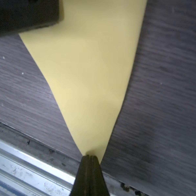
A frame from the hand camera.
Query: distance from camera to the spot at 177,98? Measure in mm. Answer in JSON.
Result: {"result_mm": 75}
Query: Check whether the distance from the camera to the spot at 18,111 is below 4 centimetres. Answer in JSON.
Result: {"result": false}
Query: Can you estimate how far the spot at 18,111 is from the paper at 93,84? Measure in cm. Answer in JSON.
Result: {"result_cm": 8.0}
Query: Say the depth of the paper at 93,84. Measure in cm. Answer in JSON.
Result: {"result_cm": 8.0}
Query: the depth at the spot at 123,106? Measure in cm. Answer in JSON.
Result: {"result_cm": 8.2}
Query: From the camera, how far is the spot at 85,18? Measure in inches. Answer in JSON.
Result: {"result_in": 2.7}
